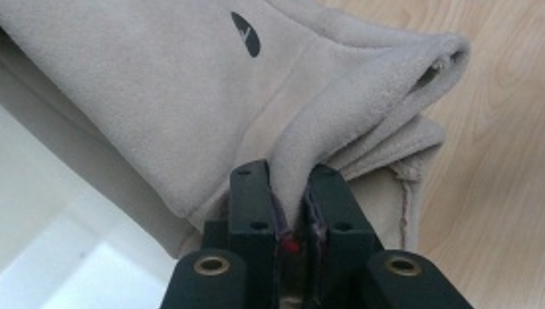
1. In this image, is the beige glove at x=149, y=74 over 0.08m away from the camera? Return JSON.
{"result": true}
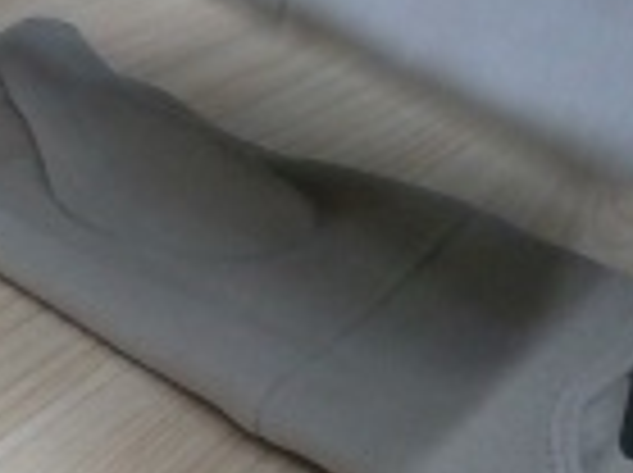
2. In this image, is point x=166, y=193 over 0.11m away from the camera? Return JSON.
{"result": true}
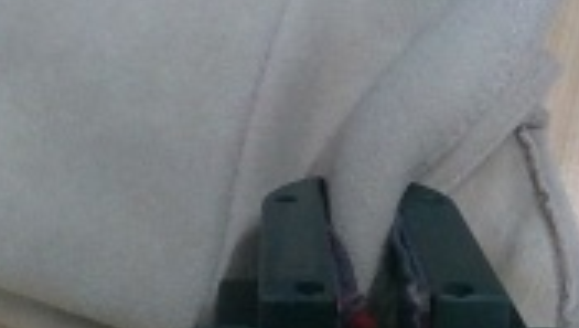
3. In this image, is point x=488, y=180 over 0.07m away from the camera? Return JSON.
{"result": true}
